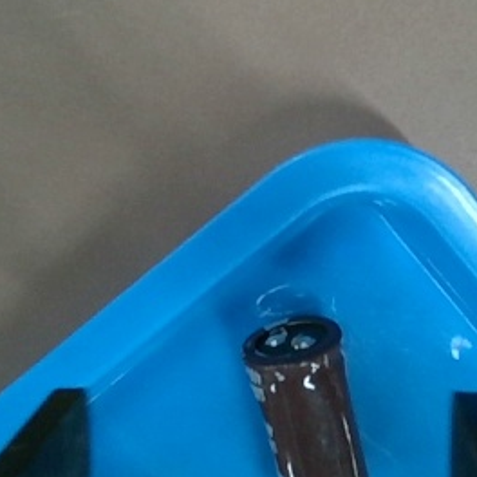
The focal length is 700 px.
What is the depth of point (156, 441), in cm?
22.1
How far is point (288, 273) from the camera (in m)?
0.211
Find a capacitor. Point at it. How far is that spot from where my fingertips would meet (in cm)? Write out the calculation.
Where the fingertips would meet: pixel (269, 436), depth ≈ 16.4 cm
Capacitor: pixel (311, 434), depth ≈ 19.2 cm
Ahead = object depth - fingertip depth = 19.2 - 16.4 = 2.8 cm
Right of the fingertips ≈ 1.0 cm
Down from the fingertips ≈ 1.0 cm
Distance = sqrt(ahead^2 + right^2 + down^2) = sqrt(2.8^2 + 1.0^2 + 1.0^2) = 3.1 cm
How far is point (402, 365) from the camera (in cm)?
22.0
